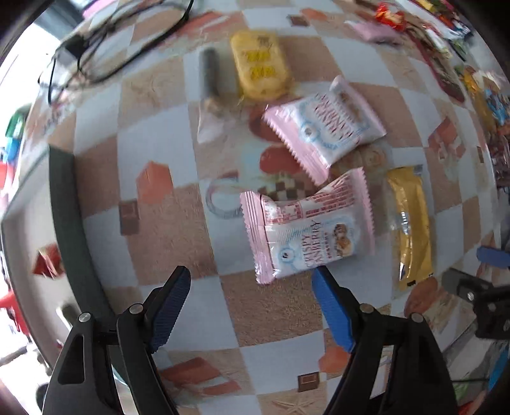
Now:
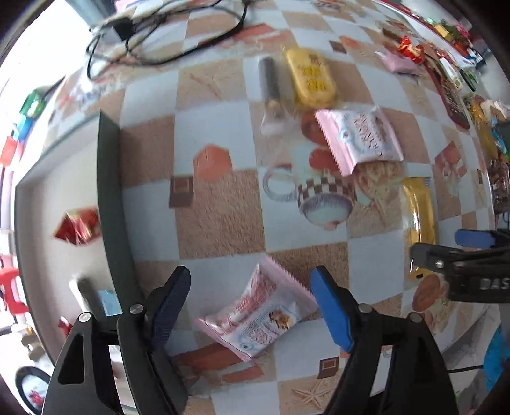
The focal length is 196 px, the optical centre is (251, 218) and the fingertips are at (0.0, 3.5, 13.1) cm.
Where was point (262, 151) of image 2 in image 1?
[203, 161]
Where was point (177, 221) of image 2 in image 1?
[129, 248]
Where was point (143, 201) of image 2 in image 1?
[100, 230]
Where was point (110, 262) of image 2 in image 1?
[76, 294]
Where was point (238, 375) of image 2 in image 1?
[217, 388]
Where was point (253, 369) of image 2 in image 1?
[229, 384]
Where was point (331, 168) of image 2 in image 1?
[288, 169]
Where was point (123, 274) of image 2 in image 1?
[93, 301]
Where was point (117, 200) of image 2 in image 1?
[79, 231]
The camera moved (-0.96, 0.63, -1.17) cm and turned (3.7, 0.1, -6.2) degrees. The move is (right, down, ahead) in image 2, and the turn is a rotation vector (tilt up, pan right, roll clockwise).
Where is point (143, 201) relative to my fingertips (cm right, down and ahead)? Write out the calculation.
Same point in image 1: (100, 230)
Lens distortion: too large to triangulate
Depth ≈ 18.2 cm
Right of the camera ≈ -11.2 cm
Down from the camera ≈ -1.8 cm
From the fingertips = (right, down, depth) - fingertips = (-11.2, -1.8, 18.2) - (0.0, 3.5, 13.1) = (-11.2, -5.3, 5.1) cm
Would the fingertips close on that exact spot? no
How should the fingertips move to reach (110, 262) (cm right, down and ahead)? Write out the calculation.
Same point in image 1: (76, 294)
Lens distortion: too large to triangulate
Depth ≈ 14.0 cm
Right of the camera ≈ -12.7 cm
Down from the camera ≈ 4.0 cm
From the fingertips = (right, down, depth) - fingertips = (-12.7, 4.0, 14.0) - (0.0, 3.5, 13.1) = (-12.7, 0.5, 0.9) cm
Would the fingertips close on that exact spot? no
